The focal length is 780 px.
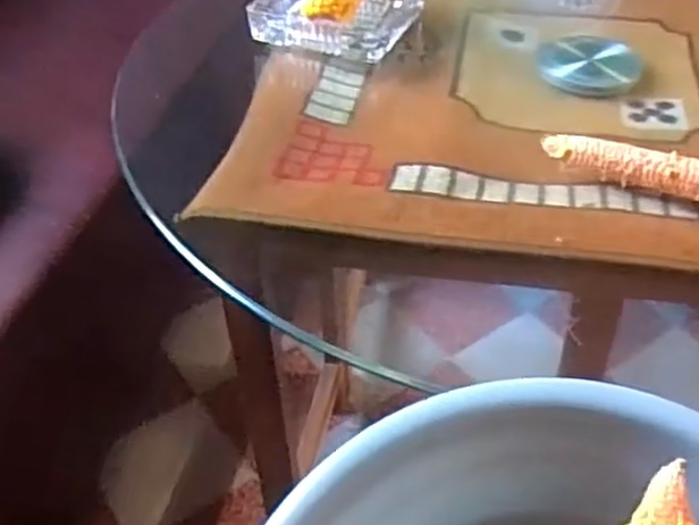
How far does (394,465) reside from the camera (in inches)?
16.83

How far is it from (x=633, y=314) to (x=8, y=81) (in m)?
1.10

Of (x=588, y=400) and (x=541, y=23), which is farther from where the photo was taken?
(x=541, y=23)

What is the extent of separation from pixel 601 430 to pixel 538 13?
2.111 ft

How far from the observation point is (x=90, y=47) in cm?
127.0

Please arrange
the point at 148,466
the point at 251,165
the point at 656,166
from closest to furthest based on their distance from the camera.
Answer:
the point at 656,166 < the point at 251,165 < the point at 148,466

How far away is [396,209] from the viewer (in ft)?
2.09

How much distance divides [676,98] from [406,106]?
282 millimetres

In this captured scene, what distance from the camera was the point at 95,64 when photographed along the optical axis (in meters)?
1.23

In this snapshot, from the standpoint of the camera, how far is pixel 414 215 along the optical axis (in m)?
0.63

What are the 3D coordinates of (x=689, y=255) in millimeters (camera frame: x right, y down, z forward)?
(263, -6, 581)

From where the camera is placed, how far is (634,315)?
4.643 feet

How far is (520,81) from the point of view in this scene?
78.4 cm

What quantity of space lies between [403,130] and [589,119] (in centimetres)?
18.3

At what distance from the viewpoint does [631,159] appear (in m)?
0.62

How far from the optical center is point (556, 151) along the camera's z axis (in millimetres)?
642

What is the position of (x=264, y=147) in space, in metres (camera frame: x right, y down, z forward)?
(-0.074, -0.102, 0.704)

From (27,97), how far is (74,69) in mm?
92

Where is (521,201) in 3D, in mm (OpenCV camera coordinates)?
(144, -51, 642)

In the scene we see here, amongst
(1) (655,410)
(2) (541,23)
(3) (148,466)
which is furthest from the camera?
(3) (148,466)

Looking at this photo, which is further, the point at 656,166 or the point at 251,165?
the point at 251,165

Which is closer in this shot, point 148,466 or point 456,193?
point 456,193

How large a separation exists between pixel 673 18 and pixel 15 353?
2.678ft
